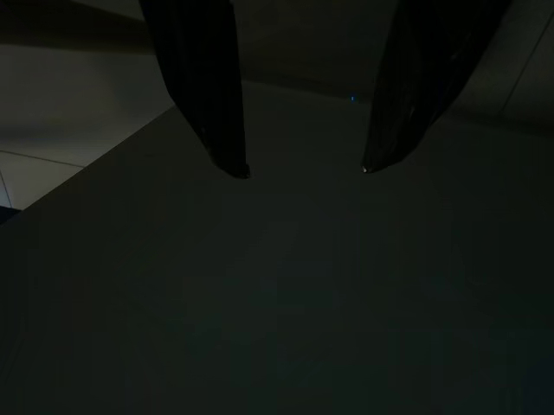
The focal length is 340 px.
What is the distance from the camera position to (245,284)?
0.233m

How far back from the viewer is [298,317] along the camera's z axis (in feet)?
0.705

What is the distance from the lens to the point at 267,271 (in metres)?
0.246

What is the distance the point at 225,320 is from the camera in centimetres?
20.7

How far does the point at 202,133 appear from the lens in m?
0.084

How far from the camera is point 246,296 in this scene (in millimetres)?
224

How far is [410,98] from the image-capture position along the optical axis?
7.7cm

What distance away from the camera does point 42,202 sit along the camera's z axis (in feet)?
0.942

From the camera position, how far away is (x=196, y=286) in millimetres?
226
